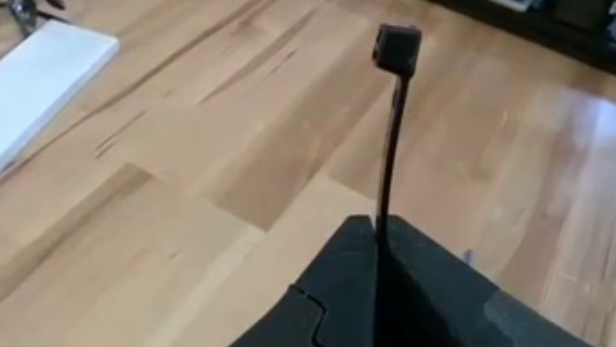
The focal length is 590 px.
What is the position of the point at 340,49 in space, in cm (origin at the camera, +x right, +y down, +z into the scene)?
(2.4, -9.0, 42.6)

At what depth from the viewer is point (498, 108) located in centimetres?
40.7

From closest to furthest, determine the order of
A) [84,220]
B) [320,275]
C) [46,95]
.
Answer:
[320,275] < [84,220] < [46,95]

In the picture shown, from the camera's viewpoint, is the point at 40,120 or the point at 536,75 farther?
the point at 536,75

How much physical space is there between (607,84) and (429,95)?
153mm

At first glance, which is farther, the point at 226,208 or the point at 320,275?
the point at 226,208

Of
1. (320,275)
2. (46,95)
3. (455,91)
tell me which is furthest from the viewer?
(455,91)

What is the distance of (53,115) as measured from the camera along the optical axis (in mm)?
338

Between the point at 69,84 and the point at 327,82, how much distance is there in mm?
164

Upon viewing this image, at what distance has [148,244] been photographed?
28.9 centimetres

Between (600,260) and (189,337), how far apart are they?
0.223m

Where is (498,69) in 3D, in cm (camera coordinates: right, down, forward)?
(14.4, -7.8, 43.9)

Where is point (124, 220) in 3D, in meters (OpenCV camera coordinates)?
(-0.092, 0.024, 0.296)

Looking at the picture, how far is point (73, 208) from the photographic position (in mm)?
296

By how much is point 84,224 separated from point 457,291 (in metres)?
0.252

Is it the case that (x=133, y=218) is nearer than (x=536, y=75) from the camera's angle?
Yes

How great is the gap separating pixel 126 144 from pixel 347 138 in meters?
0.131

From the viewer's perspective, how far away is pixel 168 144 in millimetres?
337

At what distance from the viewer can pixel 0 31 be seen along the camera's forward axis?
0.378 meters

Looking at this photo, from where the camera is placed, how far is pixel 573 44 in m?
0.458

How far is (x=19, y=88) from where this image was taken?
338 millimetres

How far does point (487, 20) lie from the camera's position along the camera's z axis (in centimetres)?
48.0

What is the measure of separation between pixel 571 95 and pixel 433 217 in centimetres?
18.1
